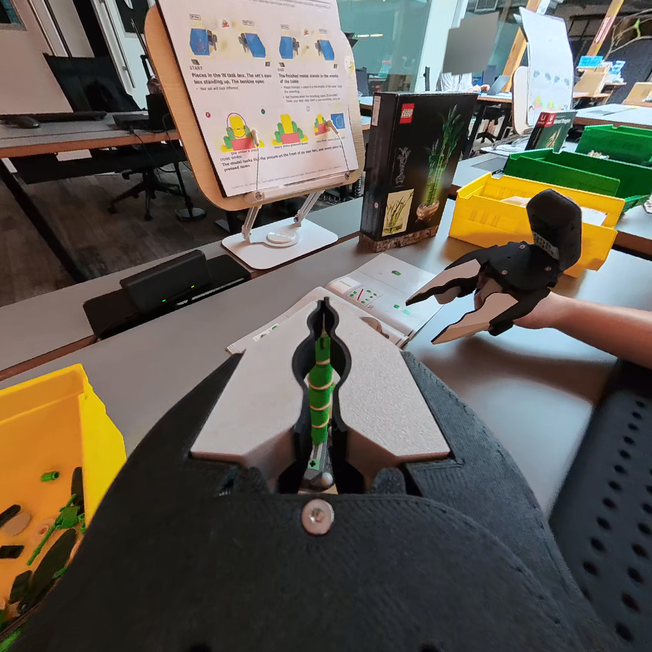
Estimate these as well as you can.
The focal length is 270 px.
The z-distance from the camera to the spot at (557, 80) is 114.7 cm.
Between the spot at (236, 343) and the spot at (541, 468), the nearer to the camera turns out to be the spot at (541, 468).
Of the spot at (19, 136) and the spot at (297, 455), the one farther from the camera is the spot at (19, 136).
